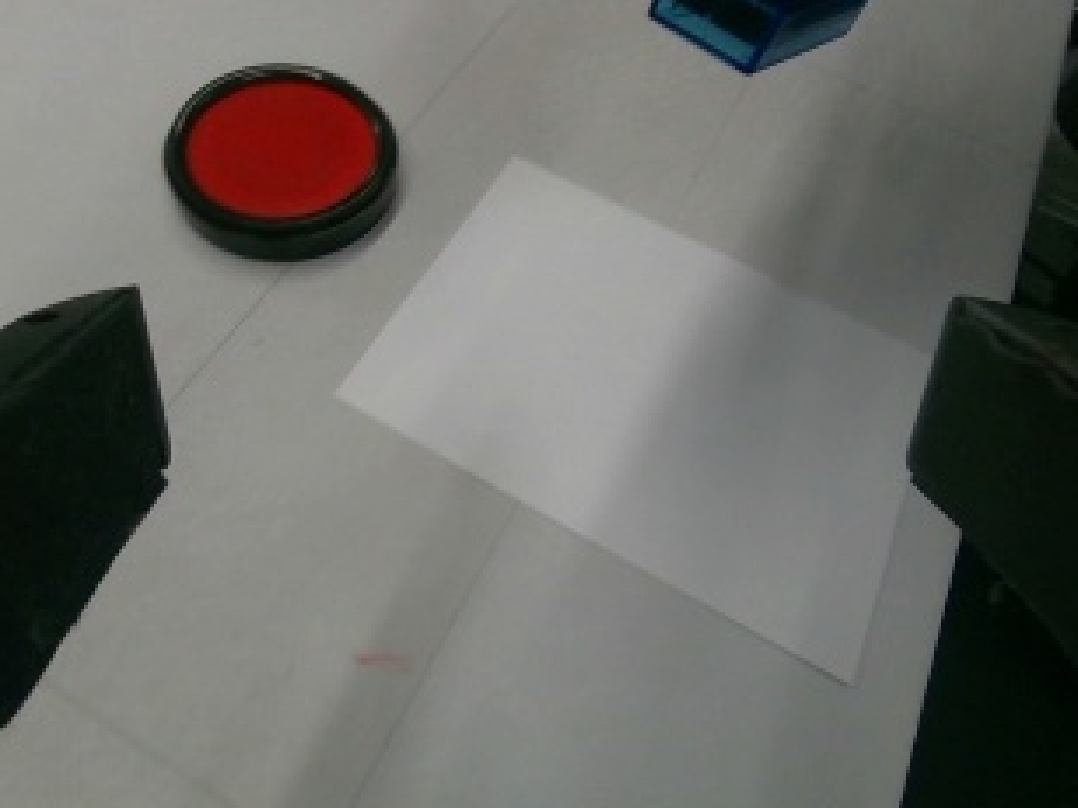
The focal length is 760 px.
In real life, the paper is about 14.6 cm long.
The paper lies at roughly 21.4 cm from the camera.
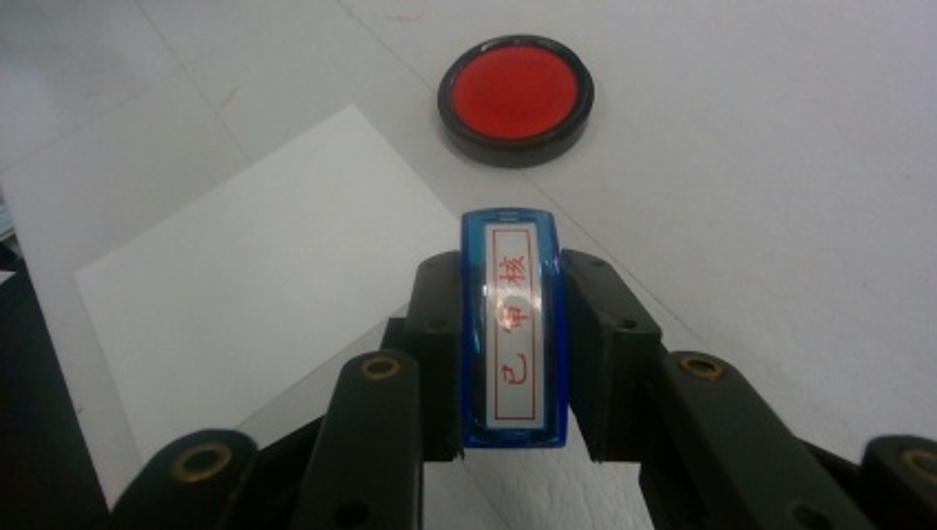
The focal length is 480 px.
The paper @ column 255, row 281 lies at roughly 20.1 cm from the camera.
